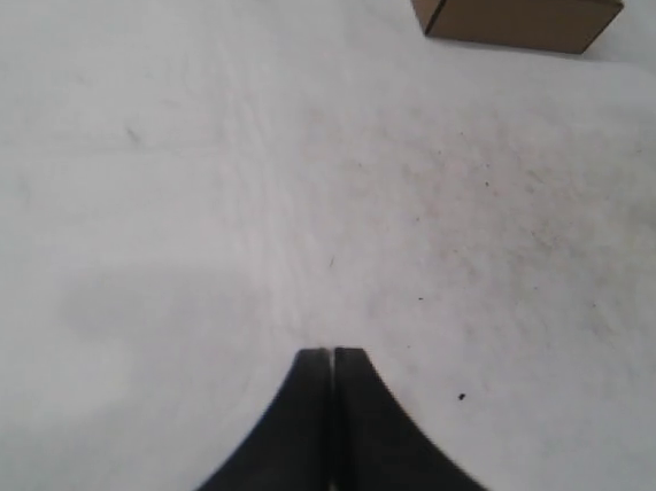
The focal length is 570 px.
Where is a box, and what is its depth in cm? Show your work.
Location: (516, 13)
Endpoints: (416, 16), (616, 16)
Size in pixels = 616 - 416 = 200 px
Physical size ≈ 15.8 cm
Distance from the camera = focal length · physical size / size in pixels = 570 · 15.8 / 200 = 45.0 cm
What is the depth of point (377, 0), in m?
0.433
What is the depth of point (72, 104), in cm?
29.6
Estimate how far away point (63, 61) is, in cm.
30.8
